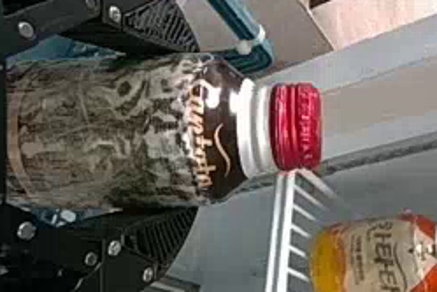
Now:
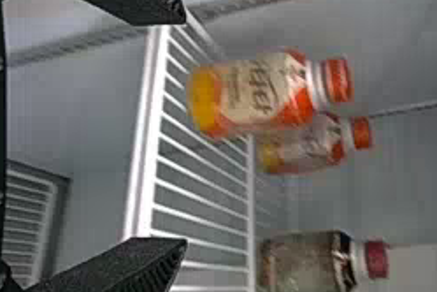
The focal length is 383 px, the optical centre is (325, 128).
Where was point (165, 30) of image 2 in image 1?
[290, 200]
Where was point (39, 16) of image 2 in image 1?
hidden
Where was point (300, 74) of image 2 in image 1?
[431, 251]
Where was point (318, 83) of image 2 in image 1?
out of view
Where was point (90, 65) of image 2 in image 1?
[222, 208]
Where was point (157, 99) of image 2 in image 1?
[282, 281]
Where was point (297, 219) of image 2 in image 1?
out of view
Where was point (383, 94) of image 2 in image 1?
out of view
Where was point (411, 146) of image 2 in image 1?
out of view
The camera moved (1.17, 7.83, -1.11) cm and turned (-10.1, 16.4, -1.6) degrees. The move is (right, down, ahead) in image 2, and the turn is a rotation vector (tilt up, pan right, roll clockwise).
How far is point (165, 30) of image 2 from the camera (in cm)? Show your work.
In image 1: (290, 200)
Lens distortion: small
Corrected for the turn = (290, 200) rotated by (10.1, -16.4, 1.6) degrees = (173, 131)
Parallax in y = 131 - 30 = 101 px
Pixels from centre = 131 - 128 = 3 px
Depth = (focal length · move down - pixels from centre · move ahead) / parallax = (383 · 7.83 - 3 · (-1.11)) / 101 = (2998.89 - (-3.33)) / 101 = 3002.22 / 101 = 29.7 cm
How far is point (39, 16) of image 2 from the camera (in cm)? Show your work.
In image 1: hidden, so can't triangulate
Depth ≈ 33.4 cm
